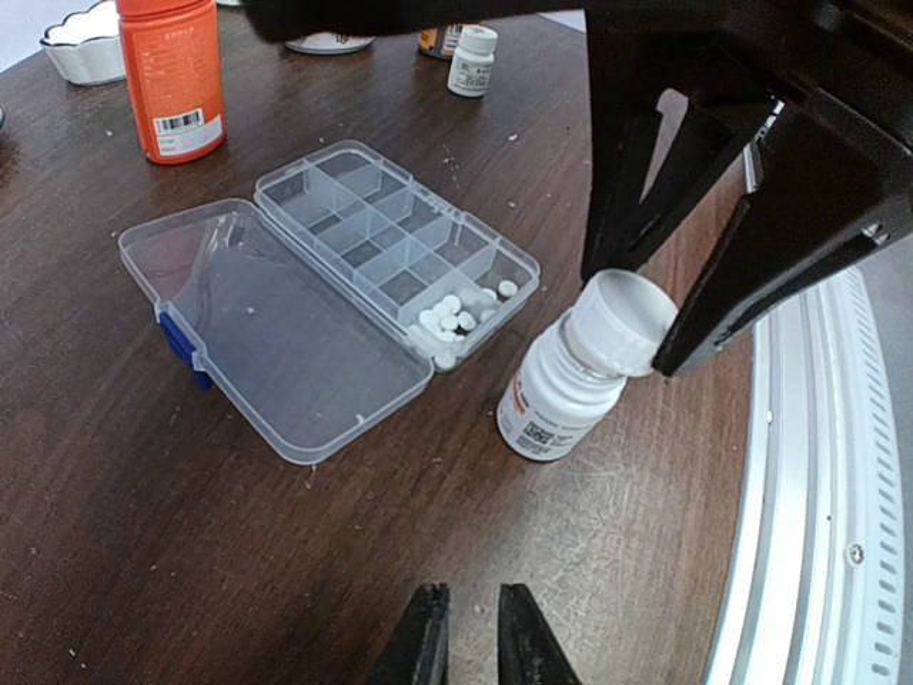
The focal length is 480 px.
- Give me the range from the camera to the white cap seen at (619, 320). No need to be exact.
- Approximately 11 centimetres.
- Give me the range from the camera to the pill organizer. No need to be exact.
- Approximately 19 centimetres.
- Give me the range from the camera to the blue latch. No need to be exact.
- Approximately 13 centimetres.
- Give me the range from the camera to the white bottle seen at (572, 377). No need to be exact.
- Approximately 13 centimetres.
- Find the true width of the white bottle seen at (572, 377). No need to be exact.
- Maybe 3 centimetres.
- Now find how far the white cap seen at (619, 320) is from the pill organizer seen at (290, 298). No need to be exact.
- Just about 13 centimetres.
